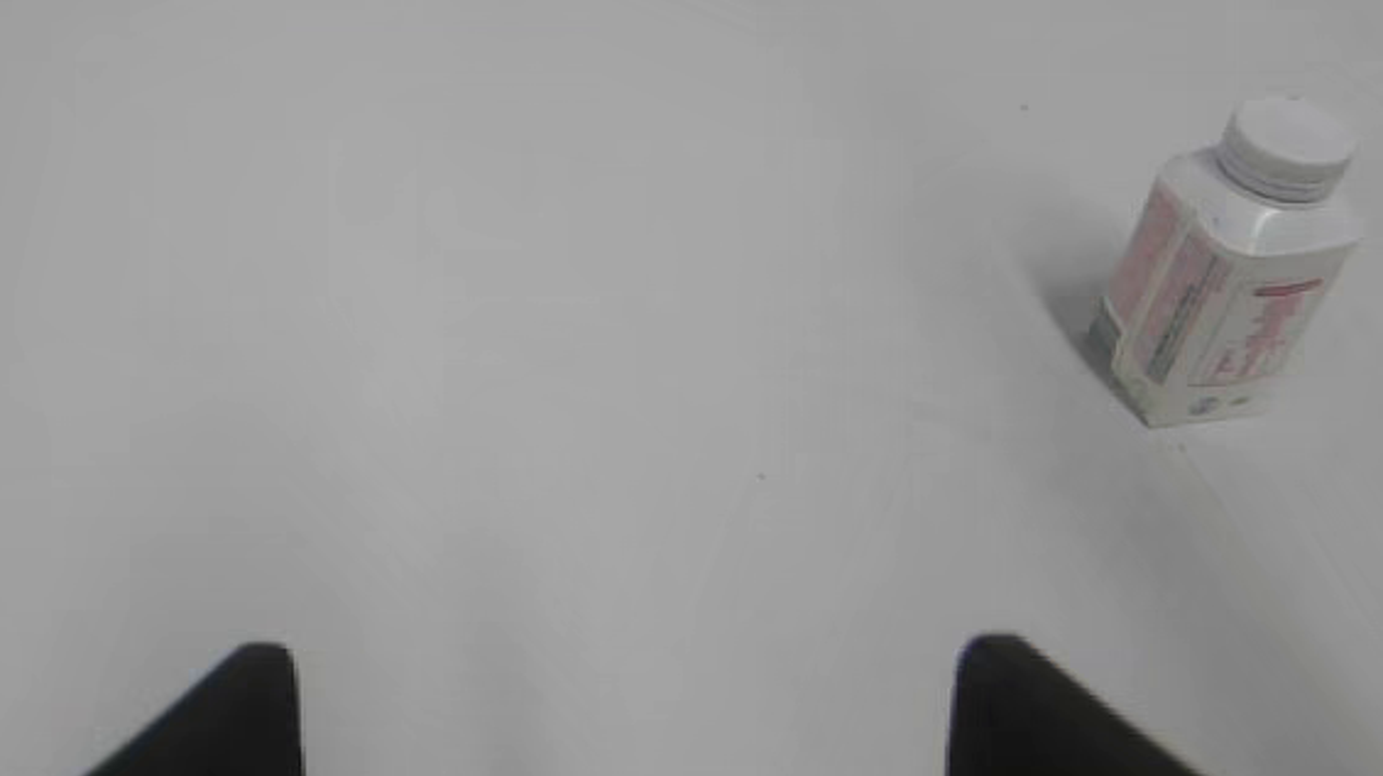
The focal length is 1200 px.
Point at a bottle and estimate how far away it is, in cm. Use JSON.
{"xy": [1220, 292], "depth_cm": 36.0}
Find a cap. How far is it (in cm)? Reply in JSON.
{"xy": [1288, 143], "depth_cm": 34.9}
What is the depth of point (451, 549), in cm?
36.1
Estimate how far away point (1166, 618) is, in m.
0.351
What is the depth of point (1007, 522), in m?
0.374
